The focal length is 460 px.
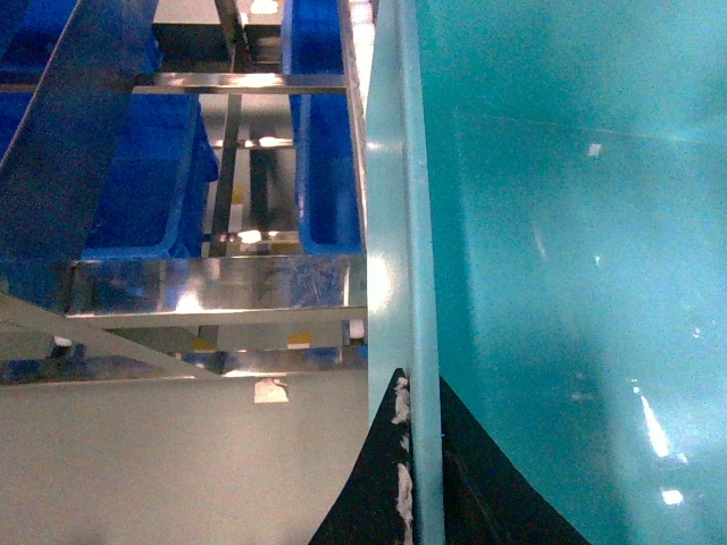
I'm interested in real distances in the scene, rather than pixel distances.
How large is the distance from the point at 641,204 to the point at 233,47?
925mm

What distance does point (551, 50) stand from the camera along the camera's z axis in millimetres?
188

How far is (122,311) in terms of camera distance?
274mm

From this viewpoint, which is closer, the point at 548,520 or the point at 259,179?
the point at 548,520

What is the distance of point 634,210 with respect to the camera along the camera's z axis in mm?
209

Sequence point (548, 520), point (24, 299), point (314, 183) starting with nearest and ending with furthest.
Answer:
1. point (548, 520)
2. point (24, 299)
3. point (314, 183)

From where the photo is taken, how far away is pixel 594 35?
0.183m

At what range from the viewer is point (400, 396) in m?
0.081

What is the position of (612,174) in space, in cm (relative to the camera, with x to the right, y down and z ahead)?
(11.2, -5.1, 21.3)

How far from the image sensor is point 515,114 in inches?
8.38

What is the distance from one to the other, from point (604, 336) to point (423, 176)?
5.79 inches

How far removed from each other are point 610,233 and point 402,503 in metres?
0.181

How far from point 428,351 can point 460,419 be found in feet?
0.042

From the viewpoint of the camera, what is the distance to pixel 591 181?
0.210 meters

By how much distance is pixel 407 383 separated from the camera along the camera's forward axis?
8.4 centimetres

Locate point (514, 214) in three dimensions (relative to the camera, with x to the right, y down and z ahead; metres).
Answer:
(0.061, -0.030, 0.198)

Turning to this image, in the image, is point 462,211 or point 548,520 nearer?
point 548,520

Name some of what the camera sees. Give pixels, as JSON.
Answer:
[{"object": "shelf", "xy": [217, 285]}]
